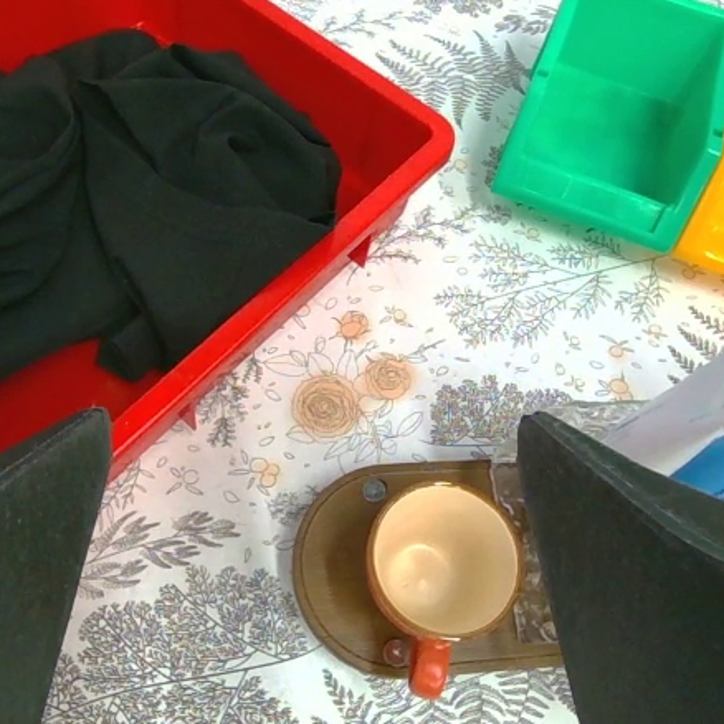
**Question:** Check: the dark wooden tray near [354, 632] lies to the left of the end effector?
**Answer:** nope

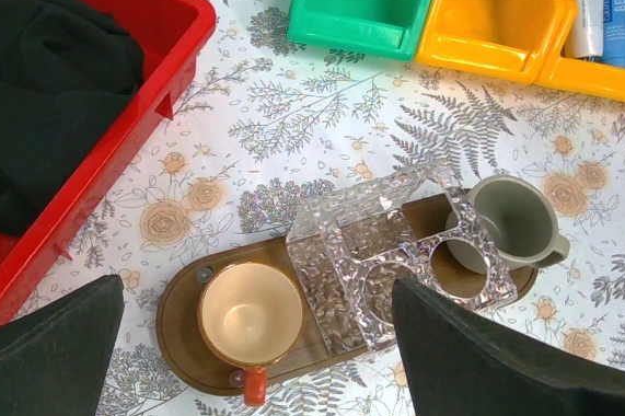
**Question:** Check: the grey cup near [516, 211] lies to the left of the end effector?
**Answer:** nope

